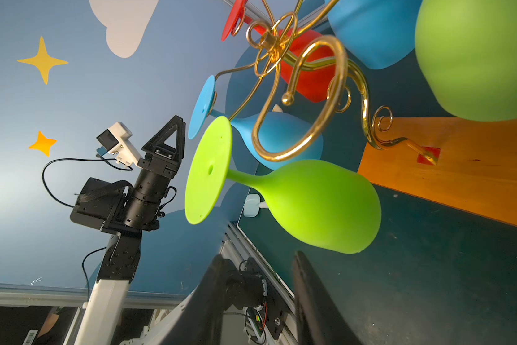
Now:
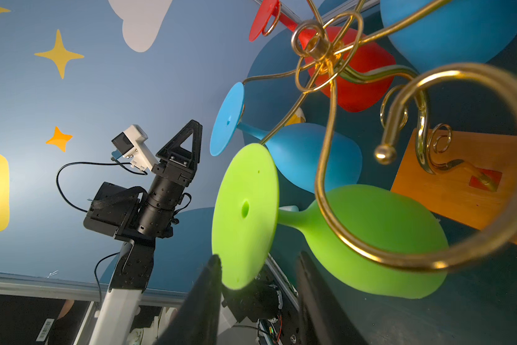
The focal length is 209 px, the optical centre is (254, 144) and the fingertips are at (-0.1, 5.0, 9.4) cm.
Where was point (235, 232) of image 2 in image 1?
[203, 185]
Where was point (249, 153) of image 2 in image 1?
[215, 125]
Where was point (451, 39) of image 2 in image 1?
[378, 36]
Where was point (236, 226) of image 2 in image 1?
[203, 183]
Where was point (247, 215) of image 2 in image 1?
[212, 172]
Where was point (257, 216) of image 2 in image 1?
[218, 170]
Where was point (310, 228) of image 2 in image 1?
[268, 185]
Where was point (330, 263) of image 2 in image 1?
[283, 218]
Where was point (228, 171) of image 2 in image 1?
[200, 144]
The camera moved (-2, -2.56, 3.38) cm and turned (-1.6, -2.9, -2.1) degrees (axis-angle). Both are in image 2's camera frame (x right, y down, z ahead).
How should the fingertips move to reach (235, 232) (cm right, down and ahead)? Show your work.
In image 1: (203, 185)
Lens distortion: small
With the camera's turn undone = (203, 185) rotated by (1.6, 2.9, 2.1) degrees = (213, 177)
Disparity in y = 177 - 232 = -55 px
Pixels from centre = 177 - 144 = 33 px
Depth = (focal length * move down - pixels from centre * move ahead) / disparity = (209 * (-2.56) - 33 * 3.38) / (-55) = (-535.04 - 111.54) / (-55) = -646.58 / (-55) = 11.8 cm
Right of the camera ≈ -1.1 cm
Down from the camera ≈ 4.7 cm
Offset = (right, down, depth) - fingertips = (-1.1, 4.7, 11.8) - (-0.1, 5.0, 9.4) = (-1.0, -0.3, 2.4) cm
Would the fingertips close on that exact spot? no
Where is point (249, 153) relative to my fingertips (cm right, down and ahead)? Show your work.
In image 1: (215, 125)
Lens distortion: small
With the camera's turn undone = (215, 125) rotated by (1.6, 2.9, 2.1) degrees = (227, 118)
Disparity in y = 118 - 153 = -35 px
Pixels from centre = 118 - 144 = -26 px
Depth = (focal length * move down - pixels from centre * move ahead) / disparity = (209 * (-2.56) - (-26) * 3.38) / (-35) = (-535.04 - (-87.88)) / (-35) = -447.16 / (-35) = 12.8 cm
Right of the camera = (x - centre x) * depth / focal length = (249 - 254) * 12.8 / 209 = -0.3 cm
Down from the camera = (y - centre y) * depth / focal length = (153 - 144) * 12.8 / 209 = 0.6 cm
Offset = (right, down, depth) - fingertips = (-0.3, 0.6, 12.8) - (-0.1, 5.0, 9.4) = (-0.2, -4.4, 3.4) cm
Would the fingertips close on that exact spot? no
